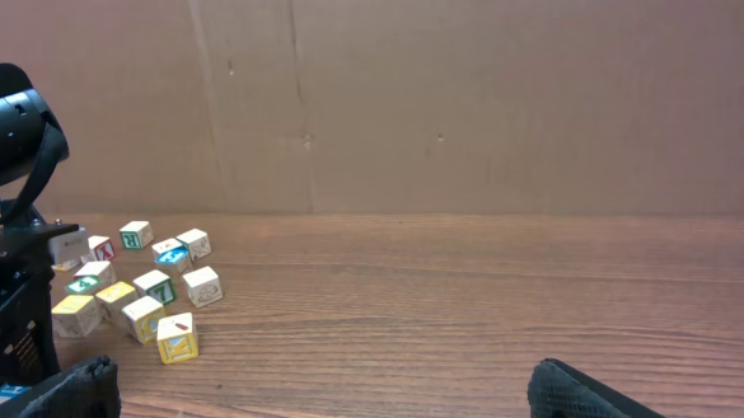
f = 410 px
**Question:** Which lies nearer to the arm's fingertips, the butterfly cube at (205, 292) or the yellow-faced cube at (177, 341)?
**Answer:** the yellow-faced cube

